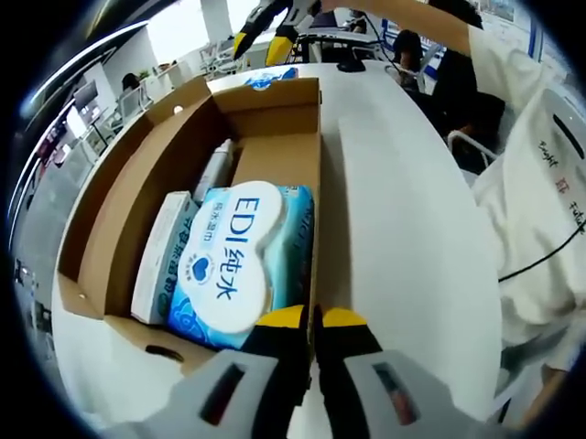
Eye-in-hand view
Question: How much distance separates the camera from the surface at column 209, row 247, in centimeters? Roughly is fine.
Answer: 12 centimeters

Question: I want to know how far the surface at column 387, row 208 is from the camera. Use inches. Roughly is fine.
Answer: 8 inches

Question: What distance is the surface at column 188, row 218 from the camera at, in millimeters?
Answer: 147 millimeters

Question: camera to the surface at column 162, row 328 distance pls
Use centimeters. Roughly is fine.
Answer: 10 centimeters

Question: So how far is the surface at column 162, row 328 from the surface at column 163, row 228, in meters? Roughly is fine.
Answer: 0.08 meters

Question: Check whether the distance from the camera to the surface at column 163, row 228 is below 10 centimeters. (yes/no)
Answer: no

